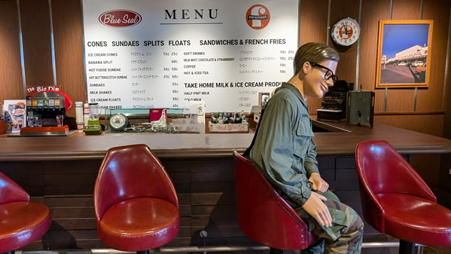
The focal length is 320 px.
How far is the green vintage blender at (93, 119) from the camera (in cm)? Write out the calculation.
Endpoints: (92, 103), (92, 134)
True size ≈ 35.3 cm
Size in pixels = 134 − 103 = 31 px
Distance = focal length × true size / size in pixels = 320 × 35.3 / 31 = 364.4 cm
